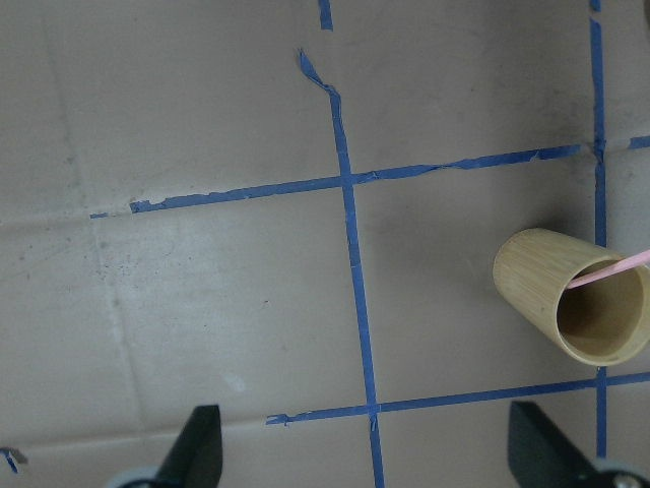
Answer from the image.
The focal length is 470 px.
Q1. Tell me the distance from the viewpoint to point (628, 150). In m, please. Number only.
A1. 0.439

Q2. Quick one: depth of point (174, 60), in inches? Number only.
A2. 16.8

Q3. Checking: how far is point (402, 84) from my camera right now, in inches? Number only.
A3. 16.9

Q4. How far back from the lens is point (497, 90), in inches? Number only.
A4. 16.9

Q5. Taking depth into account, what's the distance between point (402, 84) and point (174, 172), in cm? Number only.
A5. 22.8

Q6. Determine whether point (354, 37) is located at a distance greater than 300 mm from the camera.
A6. yes

